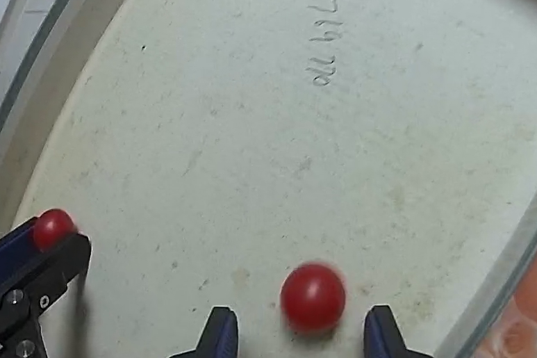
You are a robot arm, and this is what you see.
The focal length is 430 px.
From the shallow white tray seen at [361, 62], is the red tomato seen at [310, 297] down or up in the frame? down
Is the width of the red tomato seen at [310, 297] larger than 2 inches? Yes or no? No
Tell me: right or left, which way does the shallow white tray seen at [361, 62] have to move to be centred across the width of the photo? left
